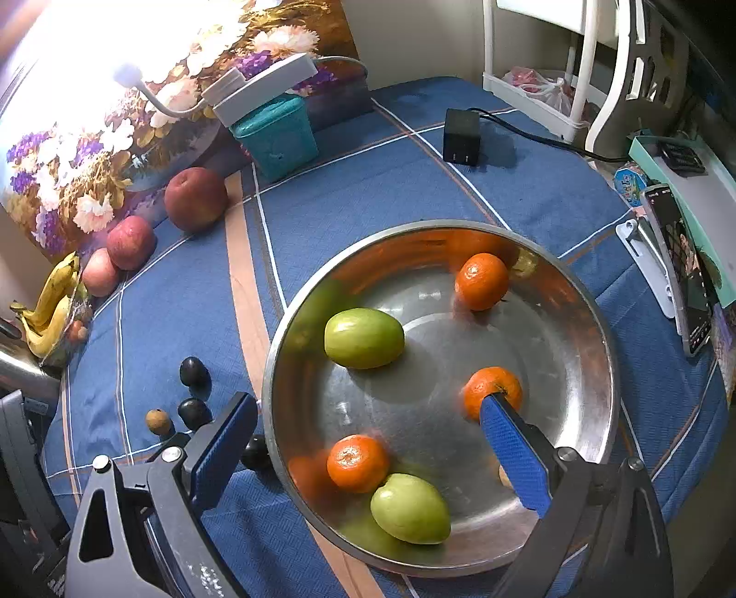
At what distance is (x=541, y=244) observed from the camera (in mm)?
207

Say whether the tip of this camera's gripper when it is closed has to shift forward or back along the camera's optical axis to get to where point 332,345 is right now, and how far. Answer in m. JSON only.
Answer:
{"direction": "forward", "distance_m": 0.043}

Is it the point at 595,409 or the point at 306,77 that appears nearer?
the point at 595,409

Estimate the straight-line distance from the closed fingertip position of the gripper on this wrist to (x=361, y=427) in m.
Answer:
0.065

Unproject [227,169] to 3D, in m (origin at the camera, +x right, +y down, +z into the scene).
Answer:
(-0.195, -0.205, 0.321)

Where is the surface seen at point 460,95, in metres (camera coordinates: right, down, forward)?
(0.147, -0.347, 0.324)

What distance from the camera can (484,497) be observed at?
14.6 cm

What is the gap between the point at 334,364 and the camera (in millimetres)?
199

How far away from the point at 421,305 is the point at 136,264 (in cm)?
36.8

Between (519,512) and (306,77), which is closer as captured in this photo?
(519,512)

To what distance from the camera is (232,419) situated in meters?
0.089

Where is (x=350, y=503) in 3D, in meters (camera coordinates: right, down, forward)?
(-0.011, 0.121, 0.153)

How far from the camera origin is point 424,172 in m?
0.259

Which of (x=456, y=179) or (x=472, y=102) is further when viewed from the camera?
(x=472, y=102)

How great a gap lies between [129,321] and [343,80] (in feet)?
1.373

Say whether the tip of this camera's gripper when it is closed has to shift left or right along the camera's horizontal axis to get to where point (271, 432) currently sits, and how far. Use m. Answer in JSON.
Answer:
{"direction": "left", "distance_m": 0.060}

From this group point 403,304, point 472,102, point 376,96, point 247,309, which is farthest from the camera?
point 376,96

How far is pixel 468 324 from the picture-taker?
0.195 metres

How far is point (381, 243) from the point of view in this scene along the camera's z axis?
19.6 cm

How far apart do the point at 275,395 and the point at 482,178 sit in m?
0.270

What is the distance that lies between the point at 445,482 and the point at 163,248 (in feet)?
1.319

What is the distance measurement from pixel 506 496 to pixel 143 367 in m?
0.354

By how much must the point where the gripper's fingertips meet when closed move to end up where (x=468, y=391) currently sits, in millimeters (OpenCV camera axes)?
(60, 9, 28)

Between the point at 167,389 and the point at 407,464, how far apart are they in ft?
0.745

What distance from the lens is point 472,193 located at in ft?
0.784

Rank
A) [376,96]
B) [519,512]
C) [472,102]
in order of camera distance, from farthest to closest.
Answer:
[376,96], [472,102], [519,512]

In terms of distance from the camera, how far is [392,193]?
9.96 inches
